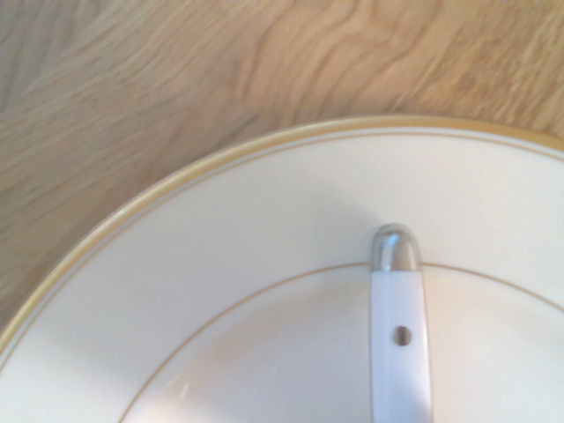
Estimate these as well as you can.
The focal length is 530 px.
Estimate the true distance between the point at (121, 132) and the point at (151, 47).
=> 31 millimetres.
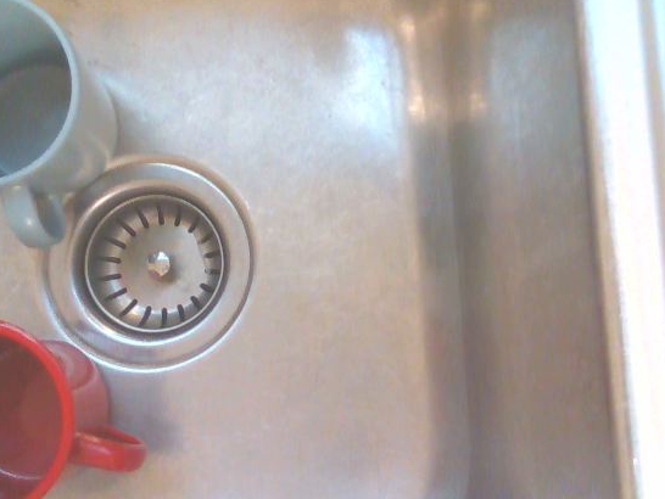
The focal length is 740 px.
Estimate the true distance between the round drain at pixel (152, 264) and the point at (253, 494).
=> 130 millimetres.
